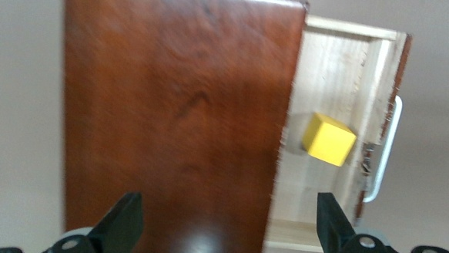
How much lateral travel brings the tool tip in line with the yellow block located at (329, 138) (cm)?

Should be 11.5 cm to the right.

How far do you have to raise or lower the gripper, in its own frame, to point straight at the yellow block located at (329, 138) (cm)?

Shift 2.1 cm down.

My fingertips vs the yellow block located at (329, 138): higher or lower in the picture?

The fingertips are lower in the picture.

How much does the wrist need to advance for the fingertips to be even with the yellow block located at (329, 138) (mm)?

It's 226 mm.

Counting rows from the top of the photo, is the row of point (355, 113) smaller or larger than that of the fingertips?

The row number is smaller for point (355, 113).

